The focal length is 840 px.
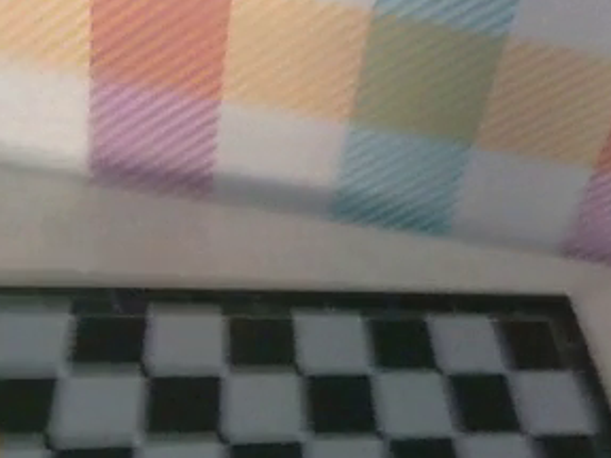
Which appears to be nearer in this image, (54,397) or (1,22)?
(54,397)

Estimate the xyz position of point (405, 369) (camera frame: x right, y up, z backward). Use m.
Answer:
(0.056, -0.077, -0.473)

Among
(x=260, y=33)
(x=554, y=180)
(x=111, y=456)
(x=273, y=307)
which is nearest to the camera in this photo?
(x=111, y=456)

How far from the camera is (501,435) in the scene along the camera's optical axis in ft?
1.477

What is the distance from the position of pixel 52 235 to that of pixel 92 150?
0.081 meters

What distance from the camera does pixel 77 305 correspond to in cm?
47.4

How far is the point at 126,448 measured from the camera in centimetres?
41.9

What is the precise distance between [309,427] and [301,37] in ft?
0.787

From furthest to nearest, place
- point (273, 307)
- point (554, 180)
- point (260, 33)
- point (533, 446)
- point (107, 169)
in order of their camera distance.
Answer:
point (107, 169) → point (554, 180) → point (260, 33) → point (273, 307) → point (533, 446)

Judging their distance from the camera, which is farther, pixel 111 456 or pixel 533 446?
pixel 533 446

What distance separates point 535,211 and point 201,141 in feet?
0.806

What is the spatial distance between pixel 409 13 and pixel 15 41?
0.259 m

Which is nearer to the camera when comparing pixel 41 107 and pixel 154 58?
pixel 154 58

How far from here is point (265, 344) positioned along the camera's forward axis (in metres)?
0.473

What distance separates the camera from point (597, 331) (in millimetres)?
568

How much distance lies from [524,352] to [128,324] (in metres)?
0.224

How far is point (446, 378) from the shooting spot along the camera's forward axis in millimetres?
472

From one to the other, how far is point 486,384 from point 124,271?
0.233m

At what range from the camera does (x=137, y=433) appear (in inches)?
16.77

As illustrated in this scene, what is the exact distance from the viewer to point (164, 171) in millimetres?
618

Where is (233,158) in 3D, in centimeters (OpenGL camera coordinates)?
(-5.0, 5.1, -60.3)

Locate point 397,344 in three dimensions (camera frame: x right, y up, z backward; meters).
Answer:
(0.053, -0.064, -0.485)

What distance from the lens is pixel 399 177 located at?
0.598 meters
